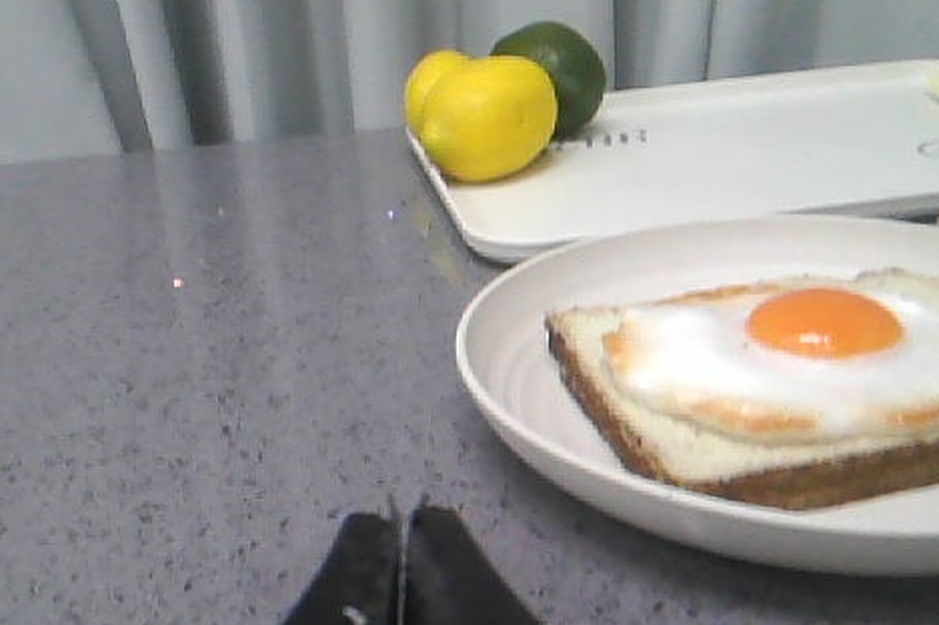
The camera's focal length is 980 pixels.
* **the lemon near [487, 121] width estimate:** 7.3 cm
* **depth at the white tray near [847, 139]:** 57.0 cm
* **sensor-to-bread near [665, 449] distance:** 25.0 cm
